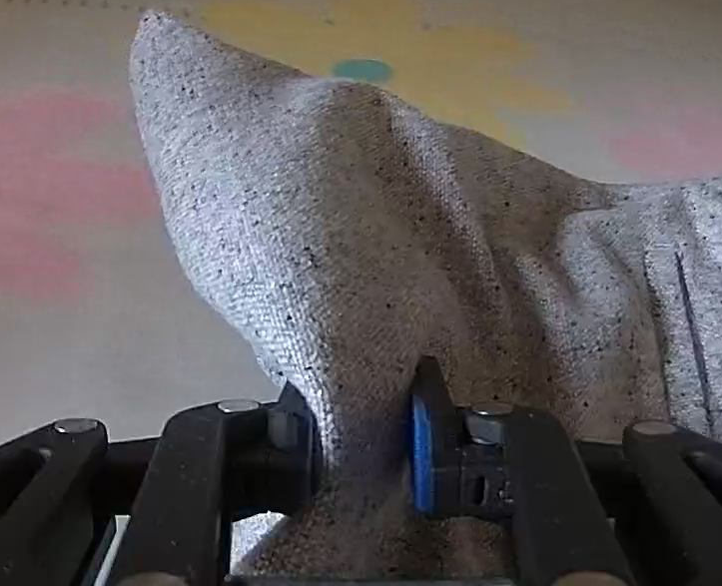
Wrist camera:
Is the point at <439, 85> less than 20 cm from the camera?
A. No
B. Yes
A.
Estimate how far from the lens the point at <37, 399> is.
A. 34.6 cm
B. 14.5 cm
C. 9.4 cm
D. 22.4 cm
A.
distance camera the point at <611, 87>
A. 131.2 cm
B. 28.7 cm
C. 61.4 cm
C.
